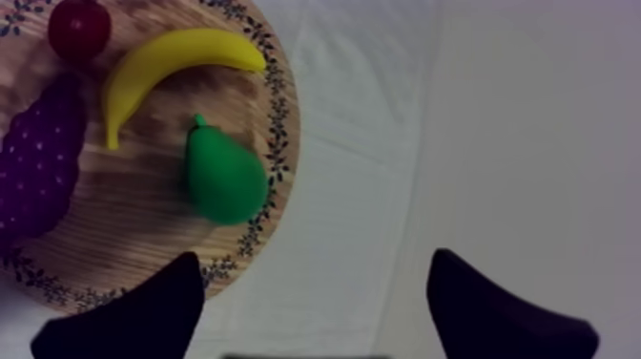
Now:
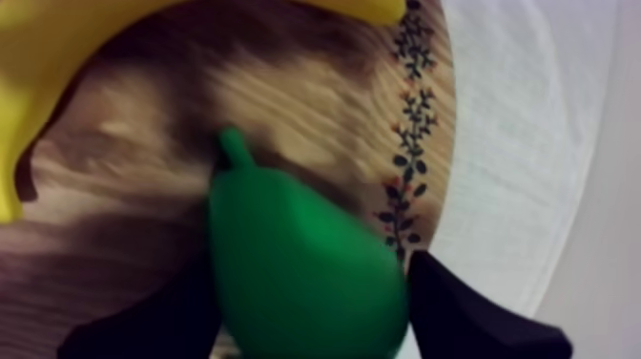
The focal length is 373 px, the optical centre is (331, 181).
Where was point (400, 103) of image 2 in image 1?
[270, 104]
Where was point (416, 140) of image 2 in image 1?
[279, 120]
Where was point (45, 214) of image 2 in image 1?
[122, 154]
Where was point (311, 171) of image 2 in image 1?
[233, 135]
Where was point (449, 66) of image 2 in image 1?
[293, 86]
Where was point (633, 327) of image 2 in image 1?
[469, 238]
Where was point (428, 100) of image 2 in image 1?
[283, 102]
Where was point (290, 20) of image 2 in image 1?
[221, 73]
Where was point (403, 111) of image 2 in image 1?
[272, 107]
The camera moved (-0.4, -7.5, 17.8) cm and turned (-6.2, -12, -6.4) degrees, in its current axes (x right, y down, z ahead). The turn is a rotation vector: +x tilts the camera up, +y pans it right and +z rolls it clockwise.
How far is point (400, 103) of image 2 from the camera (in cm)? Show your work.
Match in image 1: (270, 104)
Lens distortion: small
Without the rotation = (270, 104) rotated by (6.2, 12, 6.4) degrees = (359, 60)
Parallax in y = 60 - 103 = -43 px
Pixels from centre = 60 - 181 = -121 px
Depth = (focal length × move down - pixels from centre × move ahead) / parallax = (373 × (-7.5) - (-121) × 17.8) / (-43) = (-2797.5 - (-2153.8)) / (-43) = -643.7 / (-43) = 15.0 cm
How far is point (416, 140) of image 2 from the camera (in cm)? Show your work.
Match in image 1: (279, 120)
Lens distortion: small
Without the rotation = (279, 120) rotated by (6.2, 12, 6.4) degrees = (367, 77)
Parallax in y = 77 - 140 = -63 px
Pixels from centre = 77 - 181 = -104 px
Depth = (focal length × move down - pixels from centre × move ahead) / parallax = (373 × (-7.5) - (-104) × 17.8) / (-63) = (-2797.5 - (-1851.2)) / (-63) = -946.3 / (-63) = 15.0 cm
